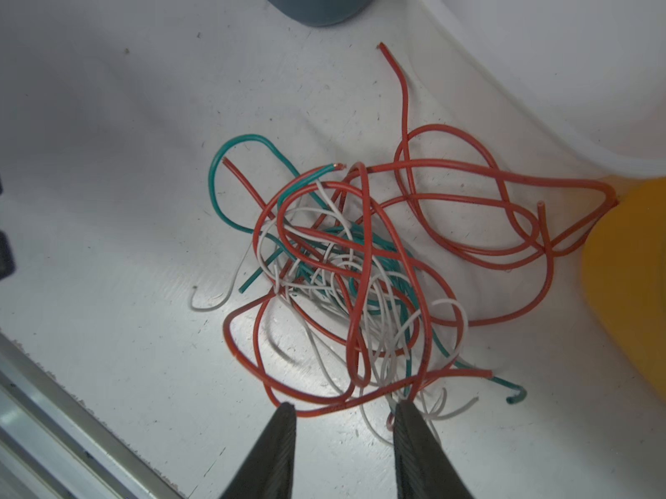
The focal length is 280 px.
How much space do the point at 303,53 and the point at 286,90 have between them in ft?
0.082

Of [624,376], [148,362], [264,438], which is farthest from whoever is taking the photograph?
[148,362]

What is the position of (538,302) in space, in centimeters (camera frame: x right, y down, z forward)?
(11.9, 2.9, 16.2)

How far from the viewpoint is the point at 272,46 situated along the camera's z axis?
0.621 feet

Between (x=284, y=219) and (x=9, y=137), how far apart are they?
8.81 inches

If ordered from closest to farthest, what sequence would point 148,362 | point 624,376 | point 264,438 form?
point 264,438, point 624,376, point 148,362

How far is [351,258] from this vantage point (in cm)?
16.4

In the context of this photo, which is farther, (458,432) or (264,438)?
(458,432)

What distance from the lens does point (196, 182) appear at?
194mm

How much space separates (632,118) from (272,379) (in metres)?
0.253

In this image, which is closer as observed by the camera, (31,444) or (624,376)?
(624,376)

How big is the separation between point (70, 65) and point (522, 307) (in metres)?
0.342

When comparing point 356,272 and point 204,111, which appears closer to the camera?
point 356,272

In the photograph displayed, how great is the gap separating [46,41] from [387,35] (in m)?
0.248

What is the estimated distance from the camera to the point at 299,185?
16.3 cm

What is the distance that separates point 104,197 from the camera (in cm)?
20.0

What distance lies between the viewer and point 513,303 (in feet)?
0.538

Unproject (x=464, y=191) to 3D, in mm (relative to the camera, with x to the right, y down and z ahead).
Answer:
(80, -33, 172)

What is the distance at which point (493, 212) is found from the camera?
17.0 cm

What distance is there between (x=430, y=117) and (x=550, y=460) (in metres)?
0.202

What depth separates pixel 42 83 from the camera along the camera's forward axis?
210mm

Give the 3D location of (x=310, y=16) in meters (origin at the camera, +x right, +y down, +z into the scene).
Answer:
(-0.013, -0.128, 0.168)

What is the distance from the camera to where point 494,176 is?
17.0 centimetres
